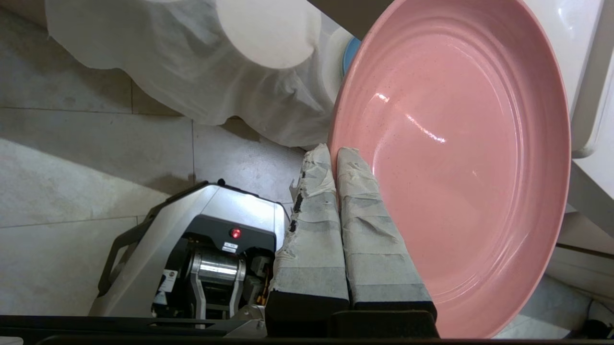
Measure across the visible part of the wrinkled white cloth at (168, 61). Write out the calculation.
Physical size ~ 54.6 cm
Edge pixels: (64, 47), (321, 82)
Size in pixels = sqrt((321 - 64)**2 + (82 - 47)**2) = 259 px
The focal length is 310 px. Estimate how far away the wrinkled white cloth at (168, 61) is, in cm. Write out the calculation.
Depth = focal length * physical size / size in pixels = 310 * 54.6 / 259 = 65.4 cm
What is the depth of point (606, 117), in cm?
55.7
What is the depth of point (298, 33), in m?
0.70
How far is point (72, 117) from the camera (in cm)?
90.1
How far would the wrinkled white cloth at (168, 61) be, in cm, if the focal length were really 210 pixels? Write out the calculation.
Depth = focal length * physical size / size in pixels = 210 * 54.6 / 259 = 44.3 cm
